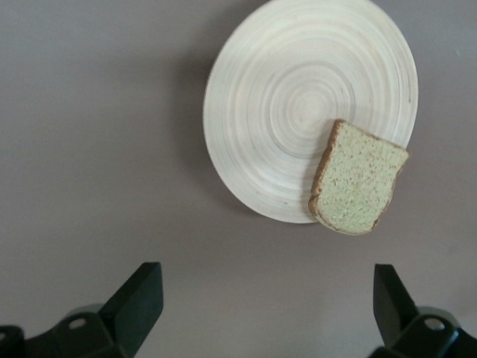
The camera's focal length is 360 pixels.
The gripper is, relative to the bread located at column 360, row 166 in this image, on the left.
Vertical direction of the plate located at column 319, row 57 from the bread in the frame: up
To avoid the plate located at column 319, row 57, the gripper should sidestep left.
